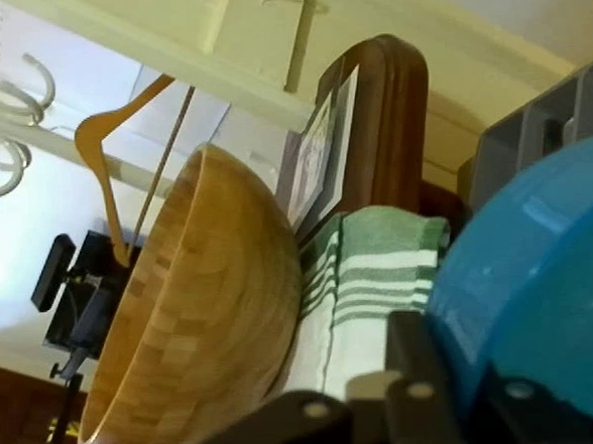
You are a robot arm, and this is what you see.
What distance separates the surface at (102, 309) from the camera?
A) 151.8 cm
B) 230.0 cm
A
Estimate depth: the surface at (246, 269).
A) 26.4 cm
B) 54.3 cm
B
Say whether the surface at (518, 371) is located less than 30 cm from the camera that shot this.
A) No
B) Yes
B
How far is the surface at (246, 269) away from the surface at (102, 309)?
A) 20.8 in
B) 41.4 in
B
